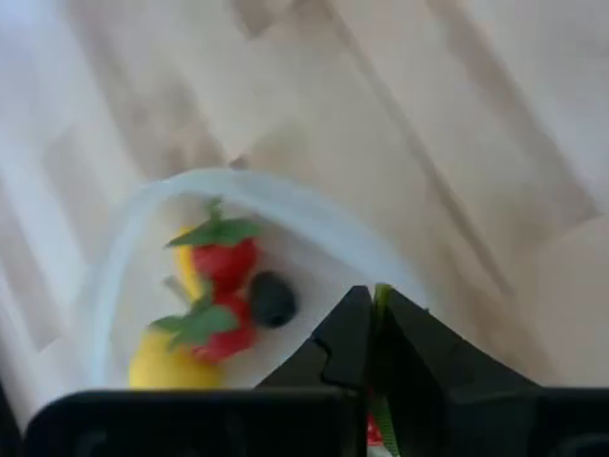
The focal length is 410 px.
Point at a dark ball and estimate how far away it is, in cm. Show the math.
Pixel: (272, 301)
Endpoints: (268, 270), (276, 327)
Size in pixels = sqrt((276 - 268)^2 + (327 - 270)^2) = 58 px
Real size: about 2.6 cm
Depth = focal length * real size / size in pixels = 410 * 2.6 / 58 = 18.4 cm
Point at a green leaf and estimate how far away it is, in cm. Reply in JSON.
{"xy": [379, 302], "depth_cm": 9.6}
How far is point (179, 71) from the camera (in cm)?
22.6
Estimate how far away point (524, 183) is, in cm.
16.1
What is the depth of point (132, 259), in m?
0.250
